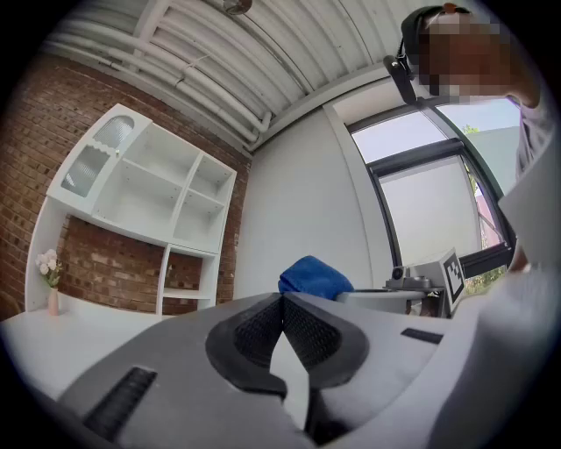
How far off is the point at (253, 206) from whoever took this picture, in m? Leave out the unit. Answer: 1.265
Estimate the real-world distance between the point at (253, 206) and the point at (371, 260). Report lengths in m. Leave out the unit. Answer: 1.058
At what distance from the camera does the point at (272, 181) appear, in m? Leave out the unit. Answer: 1.212
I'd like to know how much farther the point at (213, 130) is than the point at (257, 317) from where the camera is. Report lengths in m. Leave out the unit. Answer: 1.183
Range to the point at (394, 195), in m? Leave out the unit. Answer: 0.789
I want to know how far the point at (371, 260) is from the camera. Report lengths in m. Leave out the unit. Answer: 0.518
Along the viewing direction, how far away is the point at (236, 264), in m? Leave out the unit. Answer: 1.145
